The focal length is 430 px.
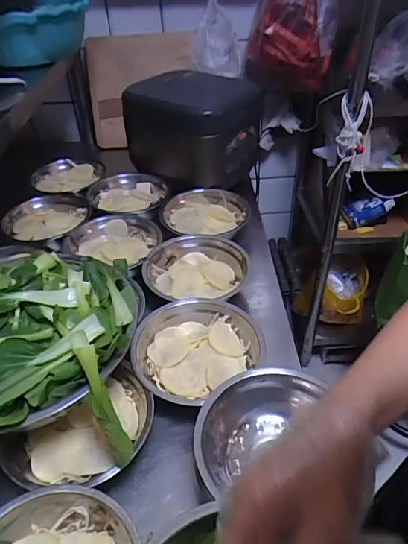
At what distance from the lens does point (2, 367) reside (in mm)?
473

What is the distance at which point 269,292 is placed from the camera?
79.7cm

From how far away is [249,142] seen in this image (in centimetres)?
100.5

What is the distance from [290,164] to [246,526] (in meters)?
1.35

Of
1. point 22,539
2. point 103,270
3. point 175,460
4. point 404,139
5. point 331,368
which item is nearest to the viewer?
point 22,539

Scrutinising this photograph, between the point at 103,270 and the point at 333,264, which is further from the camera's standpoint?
the point at 333,264

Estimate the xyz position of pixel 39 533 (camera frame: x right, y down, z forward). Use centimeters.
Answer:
(-18.2, 29.0, 47.5)

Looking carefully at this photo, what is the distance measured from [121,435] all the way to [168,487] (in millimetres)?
111

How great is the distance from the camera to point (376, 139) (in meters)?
1.07

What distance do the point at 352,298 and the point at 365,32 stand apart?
0.74m

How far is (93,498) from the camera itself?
47.4cm

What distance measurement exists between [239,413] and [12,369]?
275 millimetres

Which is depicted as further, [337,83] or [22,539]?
[337,83]

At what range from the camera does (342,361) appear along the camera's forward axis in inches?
62.29

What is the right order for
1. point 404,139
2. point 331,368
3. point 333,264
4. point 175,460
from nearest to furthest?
point 175,460, point 404,139, point 333,264, point 331,368

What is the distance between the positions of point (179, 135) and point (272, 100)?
1.233 ft

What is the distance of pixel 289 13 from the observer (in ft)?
3.41

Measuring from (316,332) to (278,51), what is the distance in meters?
0.90

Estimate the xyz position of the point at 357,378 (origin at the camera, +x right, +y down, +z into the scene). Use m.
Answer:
(0.111, 0.077, 0.310)

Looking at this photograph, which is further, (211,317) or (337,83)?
(337,83)

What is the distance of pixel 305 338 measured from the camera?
1.52 meters

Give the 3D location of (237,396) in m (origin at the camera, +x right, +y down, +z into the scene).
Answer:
(0.043, 0.159, 0.544)

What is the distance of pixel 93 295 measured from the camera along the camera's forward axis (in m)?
0.58
